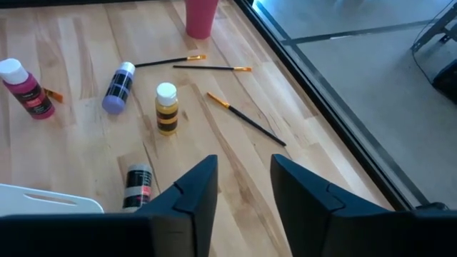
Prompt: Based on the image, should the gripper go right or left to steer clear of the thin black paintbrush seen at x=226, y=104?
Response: right

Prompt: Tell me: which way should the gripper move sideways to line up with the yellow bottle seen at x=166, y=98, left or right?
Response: left

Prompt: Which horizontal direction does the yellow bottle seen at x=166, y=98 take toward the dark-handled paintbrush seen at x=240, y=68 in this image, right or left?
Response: right

